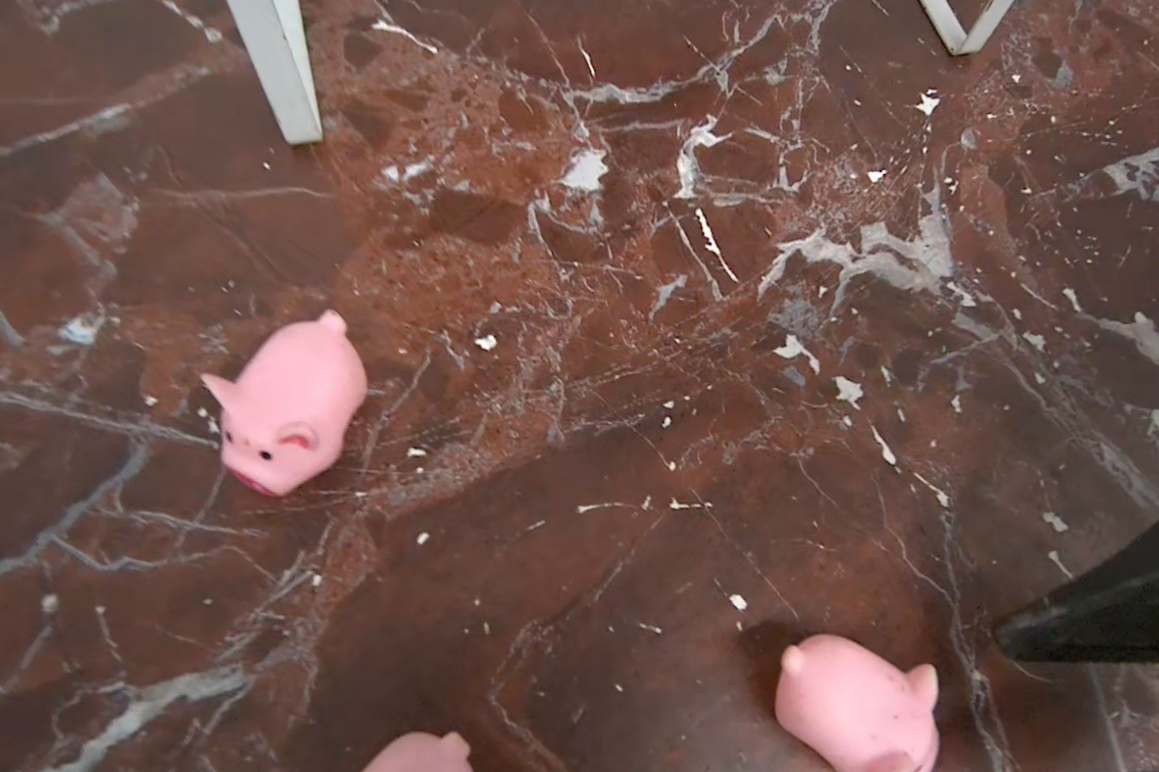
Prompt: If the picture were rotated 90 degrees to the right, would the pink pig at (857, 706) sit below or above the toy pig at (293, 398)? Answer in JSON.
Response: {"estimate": "below"}

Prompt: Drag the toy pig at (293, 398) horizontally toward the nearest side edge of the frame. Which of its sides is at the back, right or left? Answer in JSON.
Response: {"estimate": "right"}

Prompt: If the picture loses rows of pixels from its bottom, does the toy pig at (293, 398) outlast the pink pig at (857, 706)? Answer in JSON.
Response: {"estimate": "yes"}

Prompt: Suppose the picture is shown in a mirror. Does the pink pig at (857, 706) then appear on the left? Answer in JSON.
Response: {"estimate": "yes"}

